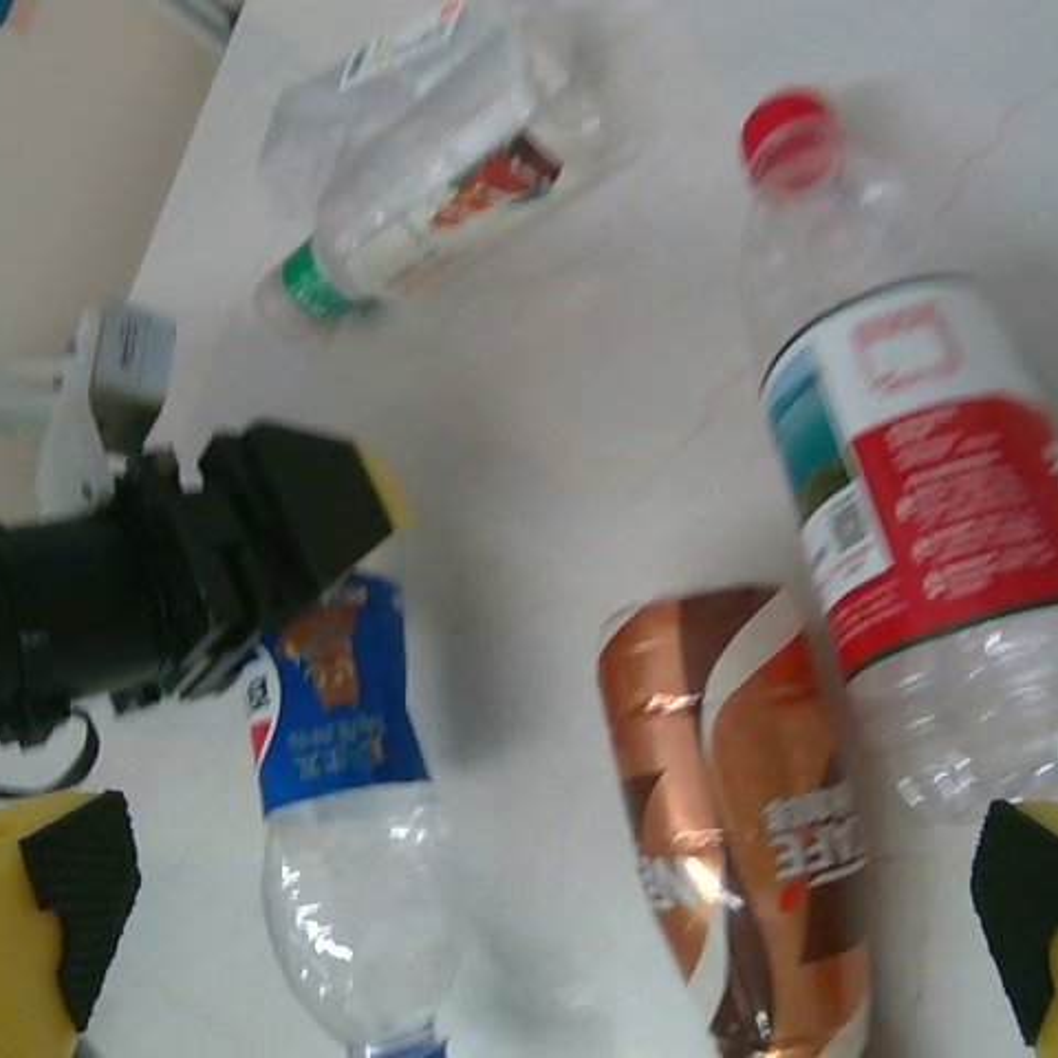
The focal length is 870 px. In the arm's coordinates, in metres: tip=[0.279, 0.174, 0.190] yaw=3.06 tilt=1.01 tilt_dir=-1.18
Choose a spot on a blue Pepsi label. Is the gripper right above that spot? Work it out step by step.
Blue Pepsi label: at (322, 682)
Spot straight below the gripper: (949, 867)
Error right in the picture: about -0.159 m
Error up in the picture: about 0.054 m
Picture right, in the arm's axes = (cos(yaw), sin(yaw)) = (cos(3.06), sin(3.06)) = (-0.997, 0.082)
Picture up, in the arm's axes = (-sin(yaw), cos(yaw)) = (-0.082, -0.997)
Move = error right * picture right + error up * picture up = -0.159 * (-0.997, 0.082) + 0.054 * (-0.082, -0.997) = (0.154, -0.067) m
New position = tip + move = (0.279, 0.174) + (0.154, -0.067) = (0.433, 0.107) m
Length of the move = sqrt(0.154^2 + (-0.067)^2) = 0.168 m
Lined up (within 0.02 m)? 0.168 >= 0.02, so no
